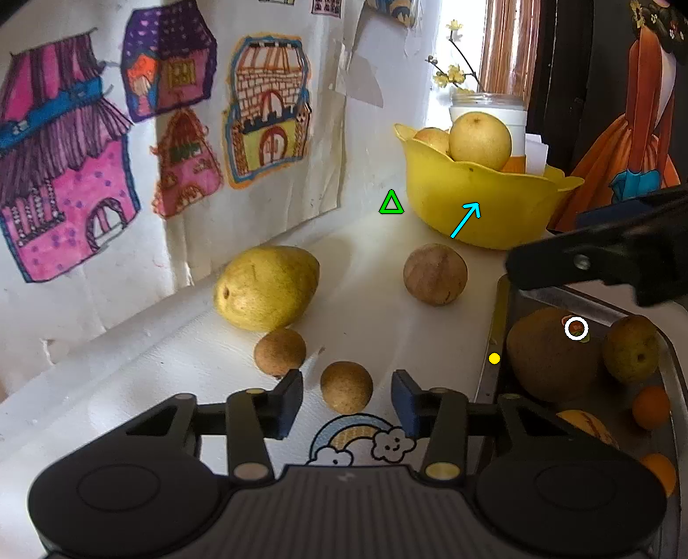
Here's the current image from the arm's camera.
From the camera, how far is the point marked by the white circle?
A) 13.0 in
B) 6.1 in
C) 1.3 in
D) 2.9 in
B) 6.1 in
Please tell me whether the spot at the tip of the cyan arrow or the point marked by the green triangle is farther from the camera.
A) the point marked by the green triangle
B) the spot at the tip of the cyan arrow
A) the point marked by the green triangle
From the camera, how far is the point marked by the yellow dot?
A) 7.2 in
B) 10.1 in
A) 7.2 in
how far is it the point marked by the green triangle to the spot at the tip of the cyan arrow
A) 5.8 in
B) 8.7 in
A) 5.8 in
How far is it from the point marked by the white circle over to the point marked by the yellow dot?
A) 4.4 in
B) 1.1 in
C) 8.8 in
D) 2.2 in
D) 2.2 in
